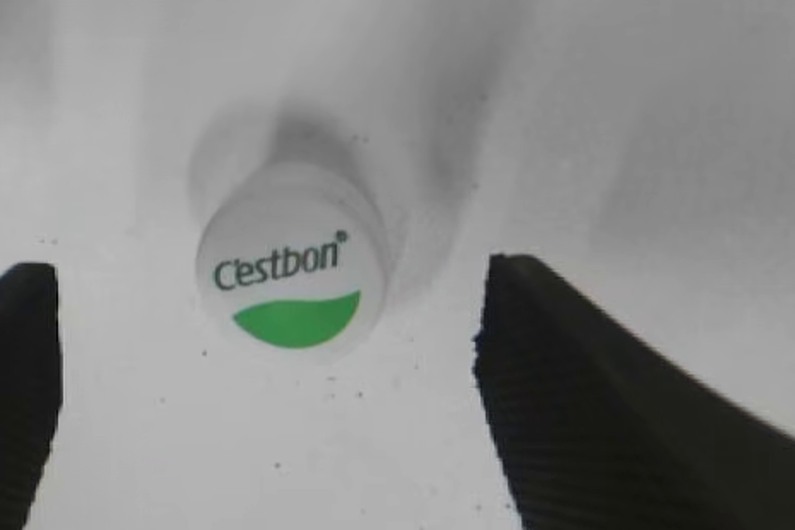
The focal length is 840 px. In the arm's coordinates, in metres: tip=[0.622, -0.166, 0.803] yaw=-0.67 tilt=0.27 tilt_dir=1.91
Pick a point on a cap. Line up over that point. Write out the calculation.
Cap: pixel (291, 264)
Where the gripper would land: (286, 293)
Offset right in the image ≈ 0.001 m
Offset up in the image ≈ 0.005 m
Image right, in the arm's axes = (cos(yaw), sin(yaw)) = (cos(-0.67), sin(-0.67)) = (0.784, -0.621)
Image up, in the arm's axes = (-sin(yaw), cos(yaw)) = (0.621, 0.784)
Move = offset right * image right + offset up * image up = 0.001 * (0.784, -0.621) + 0.005 * (0.621, 0.784) = (0.004, 0.003) m
Target = tip + move = (0.622, -0.166) + (0.004, 0.003) = (0.626, -0.163) m
Length of the move = sqrt(0.004^2 + 0.003^2) = 0.005 m
Lined up already (within 0.02 m)? 0.005 < 0.02, so yes
